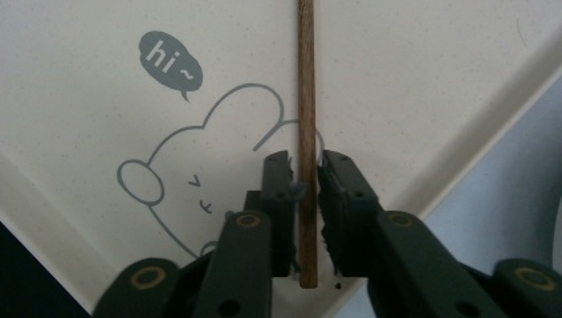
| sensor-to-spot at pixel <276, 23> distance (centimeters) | 12 |
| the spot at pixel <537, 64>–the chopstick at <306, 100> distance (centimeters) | 10 |
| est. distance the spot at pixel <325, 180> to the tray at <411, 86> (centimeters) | 6 |
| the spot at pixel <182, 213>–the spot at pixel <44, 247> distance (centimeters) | 5 |
